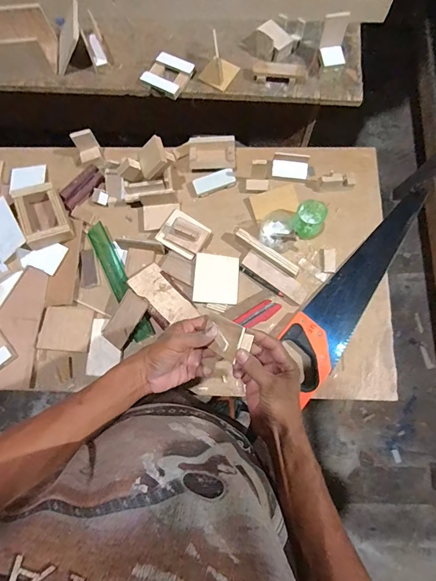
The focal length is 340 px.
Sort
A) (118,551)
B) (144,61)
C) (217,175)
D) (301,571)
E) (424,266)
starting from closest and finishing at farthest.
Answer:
1. (118,551)
2. (301,571)
3. (217,175)
4. (144,61)
5. (424,266)

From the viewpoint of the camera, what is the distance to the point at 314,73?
2.477ft

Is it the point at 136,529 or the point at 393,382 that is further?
the point at 393,382

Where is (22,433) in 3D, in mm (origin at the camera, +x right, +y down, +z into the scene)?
(-212, 154, 364)

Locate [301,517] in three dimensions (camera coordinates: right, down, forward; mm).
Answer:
(93, 253, 376)

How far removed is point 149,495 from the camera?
28.0 centimetres

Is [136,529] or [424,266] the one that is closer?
[136,529]

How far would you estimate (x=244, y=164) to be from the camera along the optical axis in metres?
0.712

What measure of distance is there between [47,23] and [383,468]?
1.685 metres

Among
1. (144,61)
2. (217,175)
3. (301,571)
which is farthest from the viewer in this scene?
(144,61)

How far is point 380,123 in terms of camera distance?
5.307 ft

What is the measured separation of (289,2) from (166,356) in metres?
0.838

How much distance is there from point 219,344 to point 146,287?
9.02 inches

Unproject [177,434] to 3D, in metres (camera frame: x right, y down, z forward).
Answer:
(-0.044, 0.159, 0.371)

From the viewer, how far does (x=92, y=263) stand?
68.3 cm

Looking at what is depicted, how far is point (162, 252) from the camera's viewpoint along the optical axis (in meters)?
0.682

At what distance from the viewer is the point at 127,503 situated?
0.882 ft

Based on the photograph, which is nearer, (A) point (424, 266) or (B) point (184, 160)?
(B) point (184, 160)

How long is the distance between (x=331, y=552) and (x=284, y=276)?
42.3cm

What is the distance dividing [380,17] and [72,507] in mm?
1051

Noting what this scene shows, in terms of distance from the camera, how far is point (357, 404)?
1.305 meters

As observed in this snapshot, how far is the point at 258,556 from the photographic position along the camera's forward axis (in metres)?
0.232

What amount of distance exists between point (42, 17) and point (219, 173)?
1.718ft
